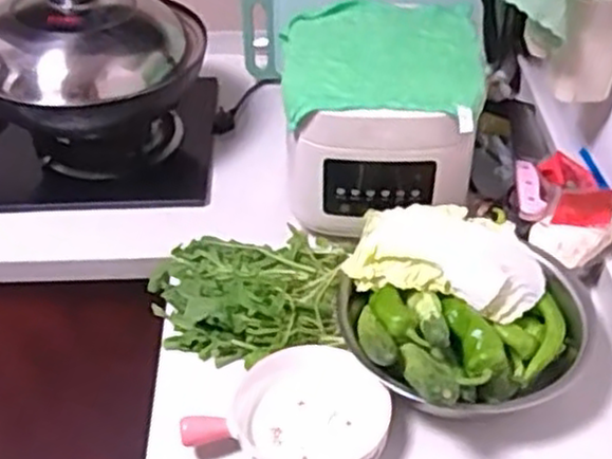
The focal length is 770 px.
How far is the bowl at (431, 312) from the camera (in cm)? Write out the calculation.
Endpoints: (334, 309), (588, 309)
Physical size ≈ 27.3 cm
Size in pixels = 588 − 334 = 254 px
Depth = focal length × physical size ÷ size in pixels = 770 × 27.3 ÷ 254 = 82.8 cm
